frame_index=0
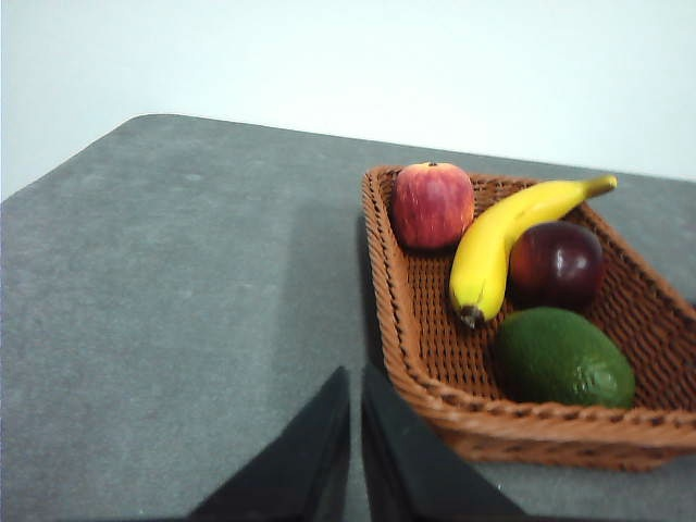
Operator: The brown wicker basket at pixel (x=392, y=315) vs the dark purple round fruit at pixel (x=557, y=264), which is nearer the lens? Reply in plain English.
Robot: Pretty sure it's the brown wicker basket.
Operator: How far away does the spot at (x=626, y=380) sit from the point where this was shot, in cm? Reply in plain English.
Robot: 24.5 centimetres or so.
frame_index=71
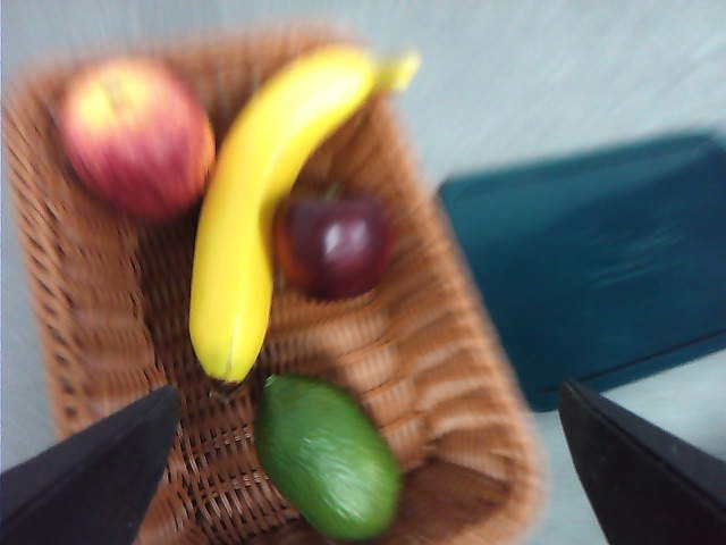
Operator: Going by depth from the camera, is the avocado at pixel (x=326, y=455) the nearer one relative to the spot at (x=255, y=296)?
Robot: Yes
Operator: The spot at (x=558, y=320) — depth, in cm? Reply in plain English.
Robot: The camera is 33.8 centimetres from the spot at (x=558, y=320).
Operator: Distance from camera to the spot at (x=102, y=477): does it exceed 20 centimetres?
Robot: No
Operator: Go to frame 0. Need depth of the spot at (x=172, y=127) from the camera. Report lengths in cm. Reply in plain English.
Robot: That's 66.8 centimetres.
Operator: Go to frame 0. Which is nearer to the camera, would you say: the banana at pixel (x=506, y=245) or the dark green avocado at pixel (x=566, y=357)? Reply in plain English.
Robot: The dark green avocado is nearer the lens.
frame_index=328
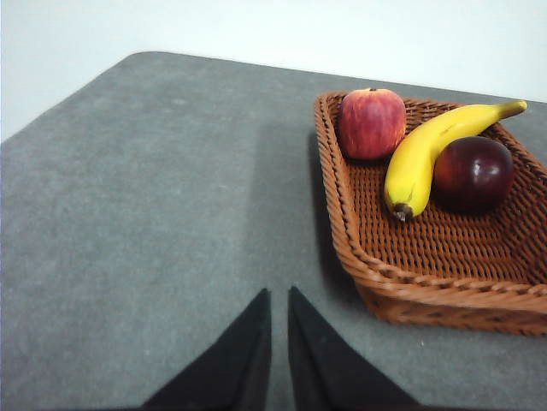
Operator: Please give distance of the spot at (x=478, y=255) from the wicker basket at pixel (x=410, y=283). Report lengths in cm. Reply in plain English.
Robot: My estimate is 13.3 centimetres.
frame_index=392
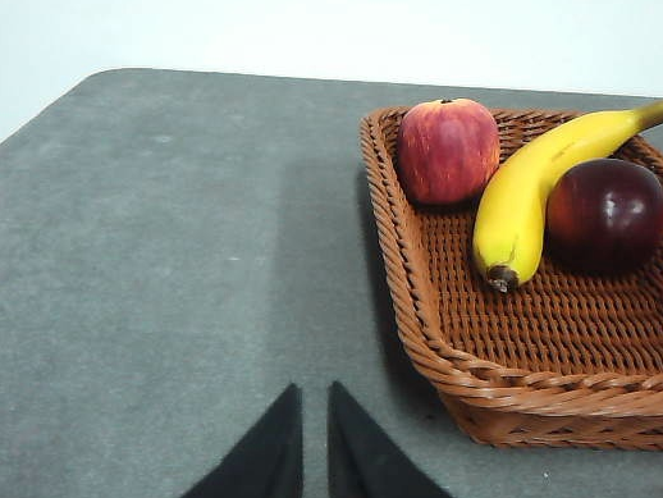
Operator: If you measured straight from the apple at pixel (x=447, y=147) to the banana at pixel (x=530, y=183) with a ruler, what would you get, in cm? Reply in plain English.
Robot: Roughly 5.6 centimetres in a straight line.
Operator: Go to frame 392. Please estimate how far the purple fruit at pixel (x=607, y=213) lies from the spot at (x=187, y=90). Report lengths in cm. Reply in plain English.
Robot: About 48.9 centimetres, straight-line.
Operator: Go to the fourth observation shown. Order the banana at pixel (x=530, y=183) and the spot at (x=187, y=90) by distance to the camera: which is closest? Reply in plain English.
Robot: The banana at pixel (x=530, y=183) sits closer.
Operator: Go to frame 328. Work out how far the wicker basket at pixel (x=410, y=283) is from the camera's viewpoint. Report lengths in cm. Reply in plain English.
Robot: Approximately 21.1 centimetres.
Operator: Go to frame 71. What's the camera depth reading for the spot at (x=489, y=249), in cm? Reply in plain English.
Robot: It's roughly 34.6 centimetres from the lens.
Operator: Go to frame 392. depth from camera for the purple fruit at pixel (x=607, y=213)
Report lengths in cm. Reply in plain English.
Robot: About 32.7 centimetres.
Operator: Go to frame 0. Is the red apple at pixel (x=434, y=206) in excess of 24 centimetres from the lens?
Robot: Yes
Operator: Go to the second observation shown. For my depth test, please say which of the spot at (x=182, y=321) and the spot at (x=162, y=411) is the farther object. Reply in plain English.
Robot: That's the spot at (x=182, y=321).
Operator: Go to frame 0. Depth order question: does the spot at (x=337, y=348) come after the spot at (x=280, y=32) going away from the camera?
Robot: No
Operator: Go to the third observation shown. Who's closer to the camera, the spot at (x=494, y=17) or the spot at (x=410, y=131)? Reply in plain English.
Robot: The nearer one is the spot at (x=410, y=131).
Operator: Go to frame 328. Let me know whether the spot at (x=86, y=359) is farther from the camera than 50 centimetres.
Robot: No
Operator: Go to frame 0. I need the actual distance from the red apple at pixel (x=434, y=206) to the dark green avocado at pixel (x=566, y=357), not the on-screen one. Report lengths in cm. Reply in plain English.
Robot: approx 16.5 centimetres
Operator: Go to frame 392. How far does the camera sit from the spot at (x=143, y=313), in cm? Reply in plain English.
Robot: It's about 31.5 centimetres away.
